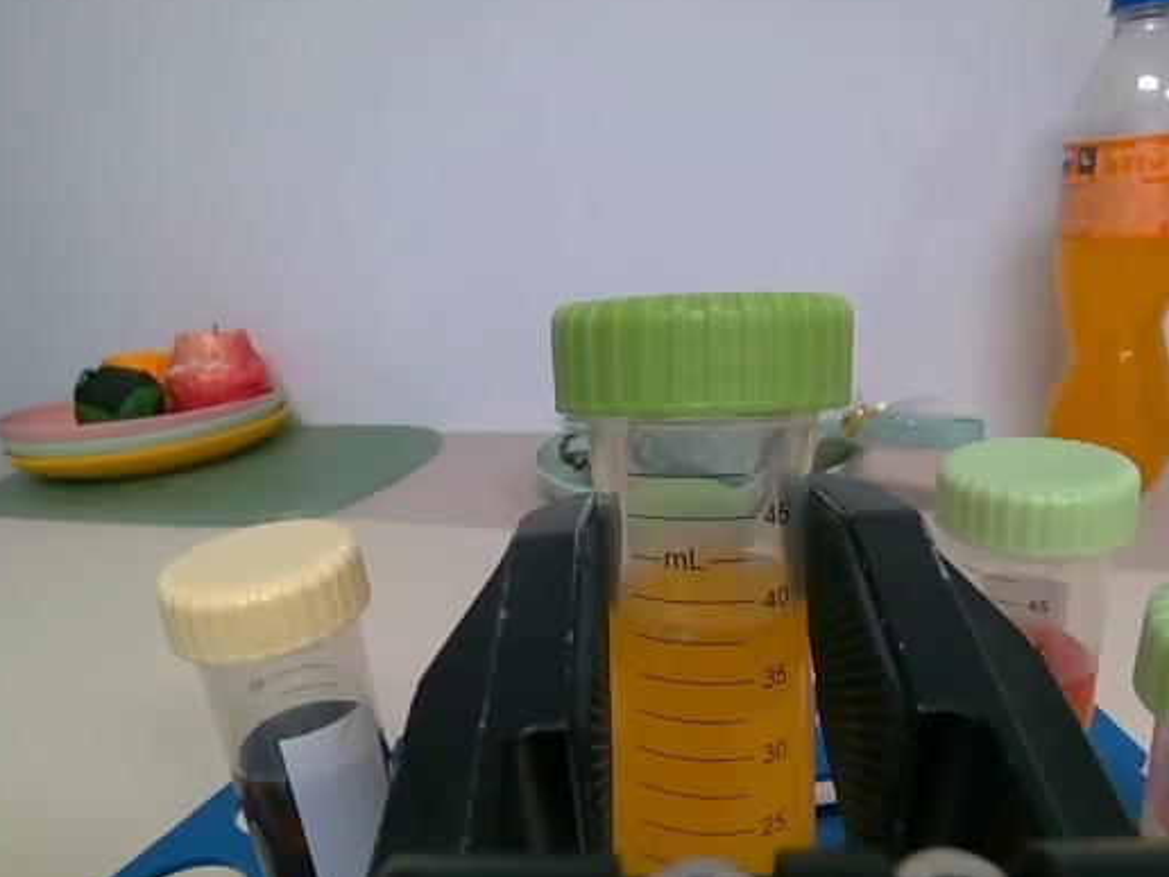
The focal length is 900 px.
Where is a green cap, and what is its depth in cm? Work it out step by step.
Position in the image: (771, 352)
Edge pixels: (553, 358), (850, 350)
Span in the image = √((850 - 553)² + (358 - 350)²) = 297 px
Actual span ≈ 3.3 cm
Distance from the camera = focal length · actual span / span in the image = 900 · 3.3 / 297 = 10.0 cm
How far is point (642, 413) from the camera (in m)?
0.10
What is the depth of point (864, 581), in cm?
8.3
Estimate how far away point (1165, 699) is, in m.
0.11
